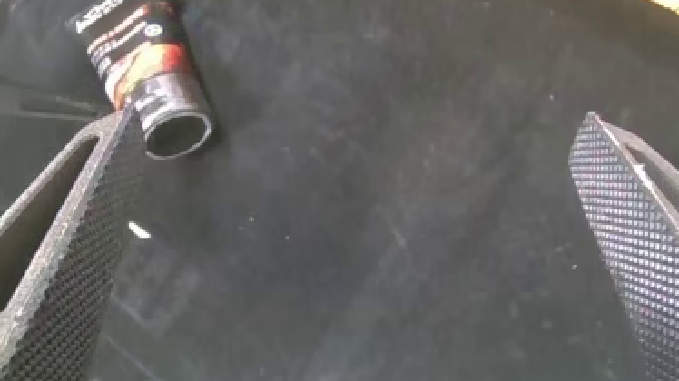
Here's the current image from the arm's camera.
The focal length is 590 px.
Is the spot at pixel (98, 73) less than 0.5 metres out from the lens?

yes

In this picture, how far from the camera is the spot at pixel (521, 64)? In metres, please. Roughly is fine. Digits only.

0.33

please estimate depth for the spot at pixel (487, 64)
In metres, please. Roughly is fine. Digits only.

0.33

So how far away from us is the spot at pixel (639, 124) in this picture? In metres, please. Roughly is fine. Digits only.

0.32

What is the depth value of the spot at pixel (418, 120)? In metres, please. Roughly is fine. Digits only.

0.34

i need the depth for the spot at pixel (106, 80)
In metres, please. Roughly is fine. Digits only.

0.34

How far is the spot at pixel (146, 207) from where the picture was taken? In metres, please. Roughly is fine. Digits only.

0.36

